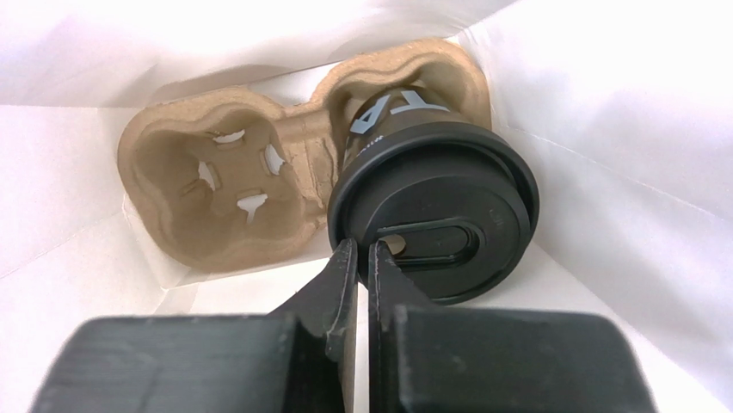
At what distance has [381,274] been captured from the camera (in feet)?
0.336

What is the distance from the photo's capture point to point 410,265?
152 mm

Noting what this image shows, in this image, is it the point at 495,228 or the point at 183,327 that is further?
the point at 495,228

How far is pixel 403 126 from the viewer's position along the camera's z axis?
148 mm

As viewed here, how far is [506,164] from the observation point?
142 mm

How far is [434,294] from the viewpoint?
0.159 metres

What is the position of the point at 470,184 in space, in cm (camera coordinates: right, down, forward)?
(3.9, -0.7, 13.3)

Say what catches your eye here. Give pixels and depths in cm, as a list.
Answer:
- pulp carrier (215, 189): 26.6 cm

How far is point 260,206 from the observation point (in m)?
0.271

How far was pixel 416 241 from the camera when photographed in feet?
0.483

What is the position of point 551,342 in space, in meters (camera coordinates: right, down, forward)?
(0.016, 0.012, 0.032)

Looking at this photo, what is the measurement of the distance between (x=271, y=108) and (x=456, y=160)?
0.385 feet

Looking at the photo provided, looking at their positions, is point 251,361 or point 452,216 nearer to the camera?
point 251,361

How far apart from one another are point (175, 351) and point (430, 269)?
0.421 ft

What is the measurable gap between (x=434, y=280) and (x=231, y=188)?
0.566 ft

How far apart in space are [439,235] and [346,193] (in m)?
0.040

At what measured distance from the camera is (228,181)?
0.265 metres

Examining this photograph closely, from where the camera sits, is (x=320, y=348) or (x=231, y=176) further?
(x=231, y=176)
